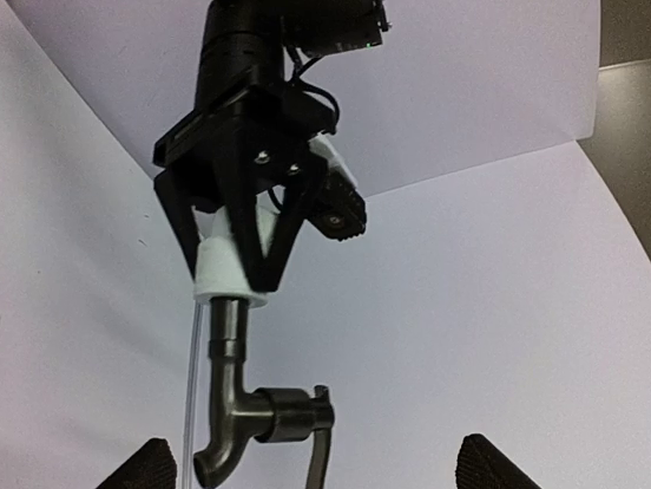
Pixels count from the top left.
Q1. Is the point at (122, 95) more in the foreground than the point at (356, 180)?
A1. Yes

Q2. Is the point at (512, 41) more in the foreground than the point at (149, 250)?
A2. Yes

Q3. What's the range from the camera to the point at (91, 83)? (Unit: mm)
A3. 623 millimetres

Q4. Q: distance between the point at (171, 319) and the point at (512, 41)? (Unit: mm)
A4. 825 millimetres

